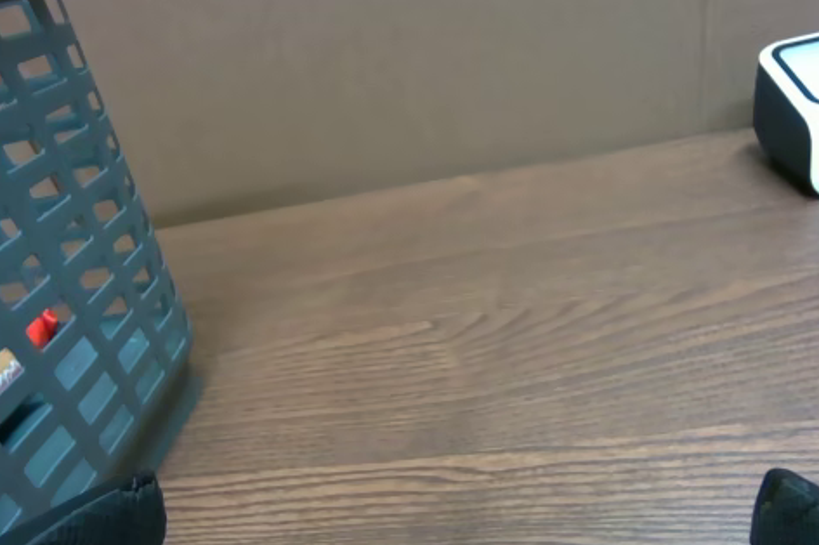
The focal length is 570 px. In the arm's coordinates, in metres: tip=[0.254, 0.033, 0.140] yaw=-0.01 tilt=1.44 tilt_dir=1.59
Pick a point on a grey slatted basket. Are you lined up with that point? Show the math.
Grey slatted basket: at (23, 240)
Going straight down, the gripper lands: below the picture
Error right in the picture ≈ -0.186 m
Error up in the picture ≈ 0.153 m
Picture right, in the arm's axes = (cos(yaw), sin(yaw)) = (cos(-0.01), sin(-0.01)) = (1.000, -0.010)
Picture up, in the arm's axes = (-sin(yaw), cos(yaw)) = (0.010, 1.000)
Move = error right × picture right + error up × picture up = -0.186 × (1.000, -0.010) + 0.153 × (0.010, 1.000) = (-0.184, 0.155) m
New position = tip + move = (0.254, 0.033) + (-0.184, 0.155) = (0.070, 0.188) m
Distance to move = √((-0.184)² + 0.155²) = 0.241 m
Lined up (within 0.02 m)? 0.241 ≥ 0.02, so no
